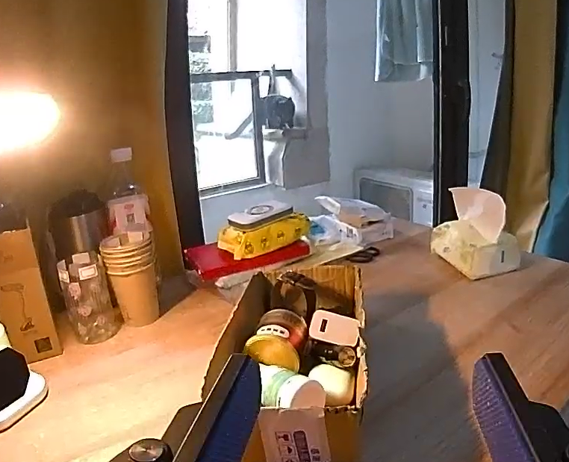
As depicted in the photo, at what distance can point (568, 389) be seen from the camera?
361 millimetres

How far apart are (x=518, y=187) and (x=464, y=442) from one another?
3.494 feet

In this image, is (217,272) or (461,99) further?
(461,99)

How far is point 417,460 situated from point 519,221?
3.568 ft

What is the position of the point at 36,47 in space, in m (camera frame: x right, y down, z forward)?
(-0.362, -0.254, 0.546)

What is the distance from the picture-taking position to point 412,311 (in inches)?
21.99

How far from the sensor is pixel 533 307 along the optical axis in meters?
0.519

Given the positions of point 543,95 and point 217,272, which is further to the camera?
point 543,95

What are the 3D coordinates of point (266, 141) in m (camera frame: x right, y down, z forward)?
(-0.109, -0.517, 2.639)

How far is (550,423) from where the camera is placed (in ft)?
0.257

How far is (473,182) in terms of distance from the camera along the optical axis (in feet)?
4.485

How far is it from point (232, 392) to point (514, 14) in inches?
53.36

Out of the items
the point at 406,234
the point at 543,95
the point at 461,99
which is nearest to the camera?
the point at 406,234

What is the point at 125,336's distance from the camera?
0.574 metres

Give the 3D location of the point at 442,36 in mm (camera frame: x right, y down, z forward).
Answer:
(433, -562, 1179)

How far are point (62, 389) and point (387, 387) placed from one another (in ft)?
1.178

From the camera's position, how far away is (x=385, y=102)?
2675mm

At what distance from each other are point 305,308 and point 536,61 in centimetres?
102.0

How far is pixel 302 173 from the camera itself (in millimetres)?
2645

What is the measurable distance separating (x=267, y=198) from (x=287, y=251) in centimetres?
189.2

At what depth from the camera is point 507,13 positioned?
1111 mm

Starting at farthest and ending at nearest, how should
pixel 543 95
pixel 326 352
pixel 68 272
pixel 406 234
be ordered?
1. pixel 543 95
2. pixel 406 234
3. pixel 68 272
4. pixel 326 352

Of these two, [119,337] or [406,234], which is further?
[406,234]
